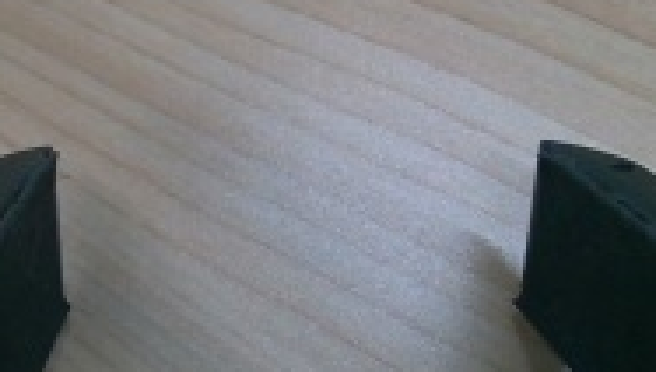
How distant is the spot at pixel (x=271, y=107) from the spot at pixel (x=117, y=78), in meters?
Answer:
0.025 m.
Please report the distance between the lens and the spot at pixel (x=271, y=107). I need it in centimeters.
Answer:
12.1 cm.
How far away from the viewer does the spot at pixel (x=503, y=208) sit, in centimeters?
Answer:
11.8 cm.
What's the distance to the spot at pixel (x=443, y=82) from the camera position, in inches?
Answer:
5.0 in.
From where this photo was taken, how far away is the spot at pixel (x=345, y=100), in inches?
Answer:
4.8 in.
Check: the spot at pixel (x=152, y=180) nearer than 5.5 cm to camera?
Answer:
No.
